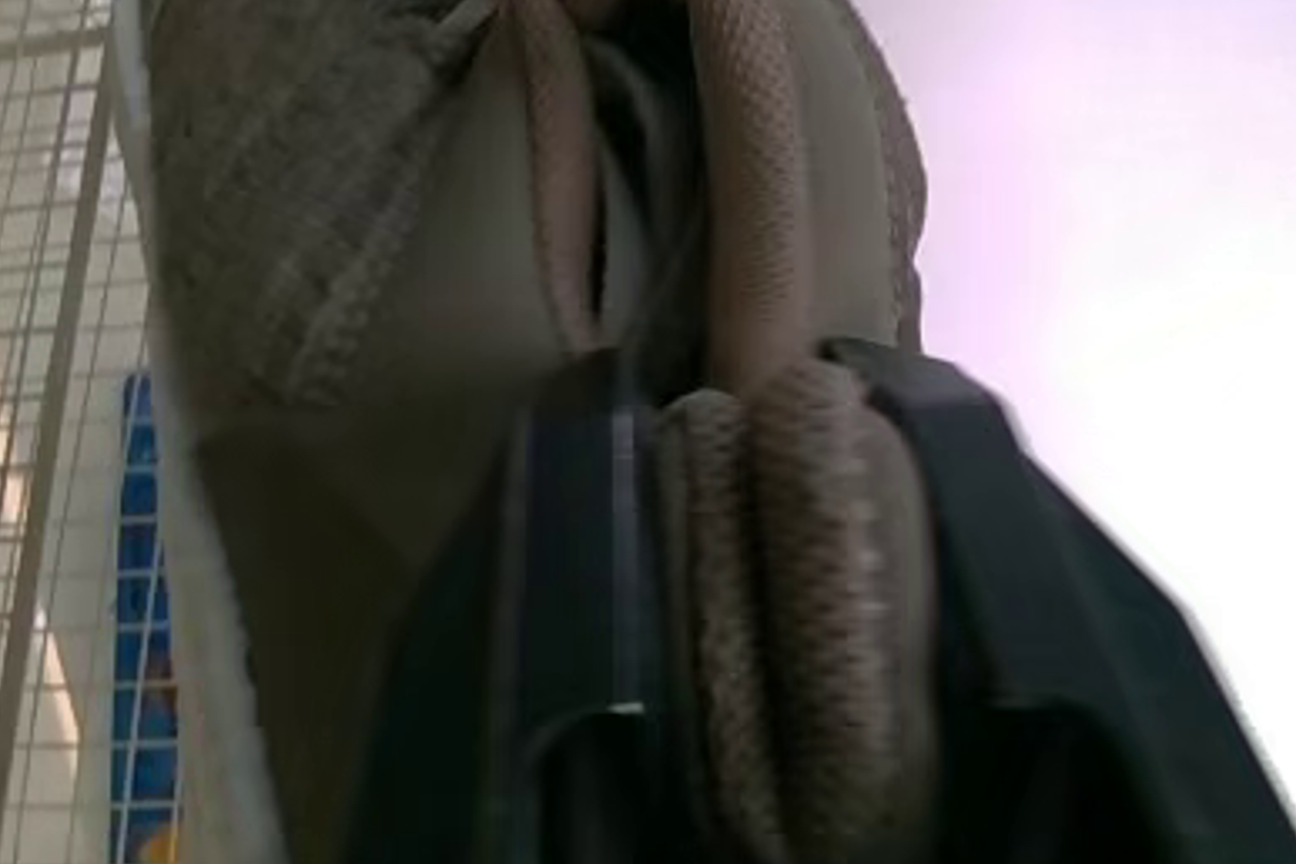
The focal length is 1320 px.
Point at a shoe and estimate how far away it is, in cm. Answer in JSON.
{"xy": [504, 108], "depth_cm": 11.2}
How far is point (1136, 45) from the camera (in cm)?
90.5
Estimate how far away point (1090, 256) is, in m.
0.855
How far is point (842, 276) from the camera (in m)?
0.099
